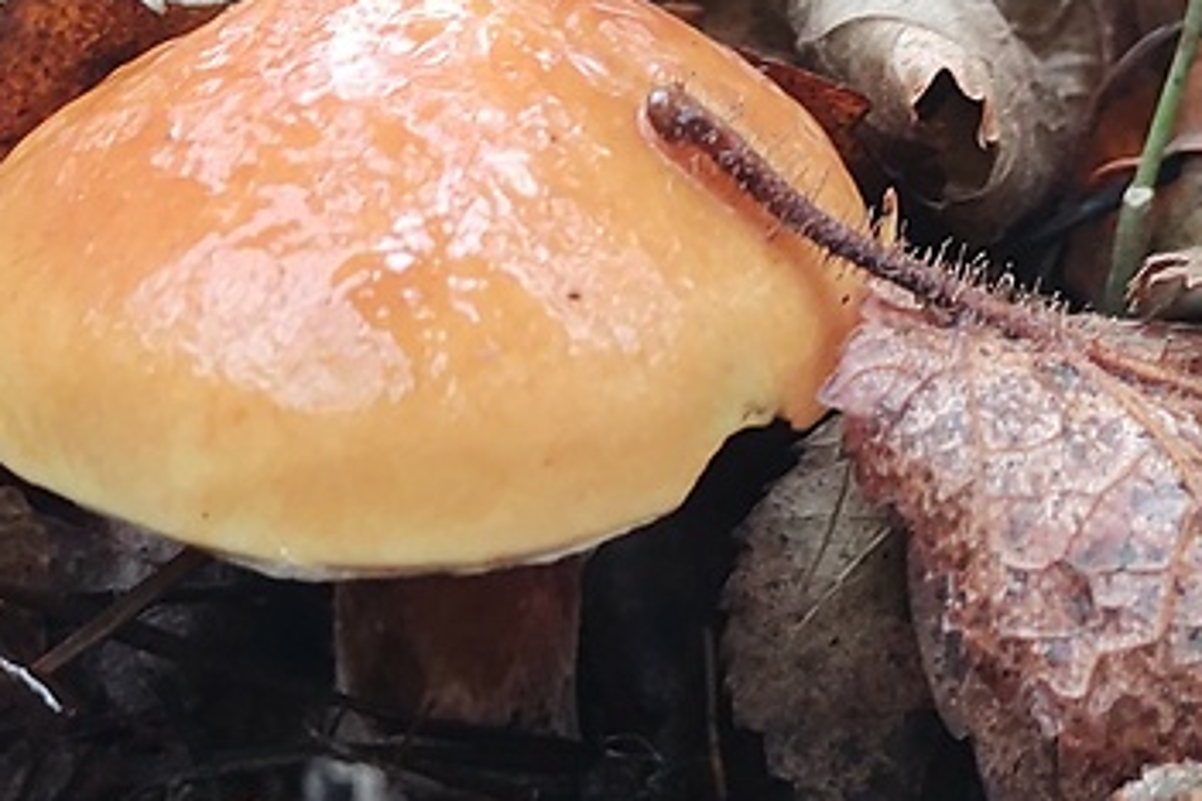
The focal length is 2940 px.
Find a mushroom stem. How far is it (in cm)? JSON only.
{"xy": [464, 648], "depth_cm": 15.4}
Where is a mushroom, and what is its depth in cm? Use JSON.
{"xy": [398, 302], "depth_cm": 12.7}
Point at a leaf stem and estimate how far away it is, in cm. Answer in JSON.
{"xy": [1159, 138], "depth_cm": 15.8}
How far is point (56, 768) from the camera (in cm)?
14.9
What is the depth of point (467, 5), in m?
0.14
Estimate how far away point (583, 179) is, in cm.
13.1
